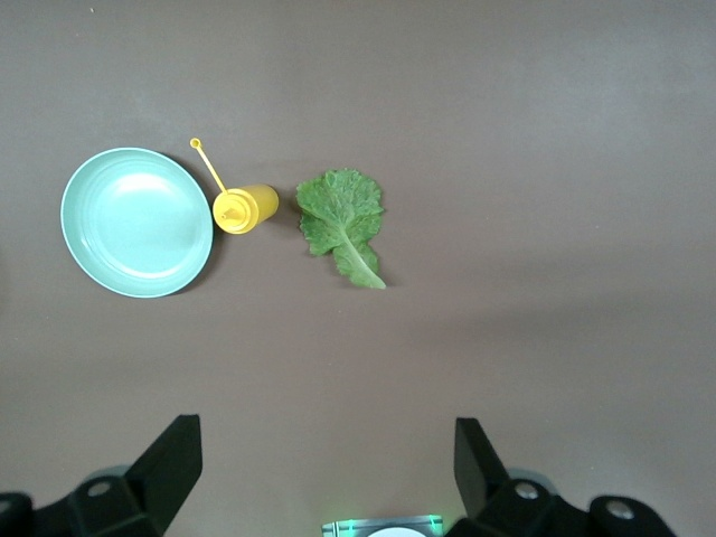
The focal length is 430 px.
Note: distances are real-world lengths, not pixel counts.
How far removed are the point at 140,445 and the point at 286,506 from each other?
0.250 metres

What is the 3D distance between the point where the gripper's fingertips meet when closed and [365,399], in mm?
511

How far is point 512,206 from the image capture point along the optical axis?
59.5 cm

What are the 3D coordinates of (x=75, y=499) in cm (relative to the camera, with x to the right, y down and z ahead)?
(-6.7, 5.3, 10.0)

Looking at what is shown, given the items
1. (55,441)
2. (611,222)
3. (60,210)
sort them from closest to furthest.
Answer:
(60,210), (611,222), (55,441)

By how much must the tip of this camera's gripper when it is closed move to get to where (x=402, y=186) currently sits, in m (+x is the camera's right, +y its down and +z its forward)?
(0.067, -0.174, 0.423)

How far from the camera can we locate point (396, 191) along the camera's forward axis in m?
0.589

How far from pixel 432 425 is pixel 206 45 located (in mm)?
620

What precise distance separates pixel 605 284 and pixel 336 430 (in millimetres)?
455

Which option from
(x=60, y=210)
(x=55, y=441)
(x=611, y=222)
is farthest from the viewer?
(x=55, y=441)

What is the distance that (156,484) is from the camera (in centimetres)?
11.6

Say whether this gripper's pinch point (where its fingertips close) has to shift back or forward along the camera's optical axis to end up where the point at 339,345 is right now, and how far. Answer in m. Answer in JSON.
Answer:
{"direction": "forward", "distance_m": 0.473}

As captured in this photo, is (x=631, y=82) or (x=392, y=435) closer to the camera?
(x=631, y=82)

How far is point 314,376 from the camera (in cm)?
64.7

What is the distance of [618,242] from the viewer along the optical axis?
1.996 ft

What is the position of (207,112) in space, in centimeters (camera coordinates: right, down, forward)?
(-19.9, -20.6, 56.1)

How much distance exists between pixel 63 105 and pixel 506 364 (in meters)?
0.706

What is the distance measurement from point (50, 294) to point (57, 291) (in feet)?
0.037

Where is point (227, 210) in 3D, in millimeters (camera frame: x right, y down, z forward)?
(-134, -60, 437)

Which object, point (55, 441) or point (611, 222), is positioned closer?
point (611, 222)

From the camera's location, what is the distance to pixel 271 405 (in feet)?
2.154

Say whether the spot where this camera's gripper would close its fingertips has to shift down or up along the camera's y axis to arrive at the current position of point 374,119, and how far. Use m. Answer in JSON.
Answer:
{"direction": "up", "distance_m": 0.258}

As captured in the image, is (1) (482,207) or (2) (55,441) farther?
(2) (55,441)

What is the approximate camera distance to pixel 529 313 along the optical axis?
2.066 feet

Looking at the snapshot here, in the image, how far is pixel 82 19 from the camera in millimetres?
535

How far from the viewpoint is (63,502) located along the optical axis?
0.102 m

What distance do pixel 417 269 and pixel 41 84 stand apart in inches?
21.54
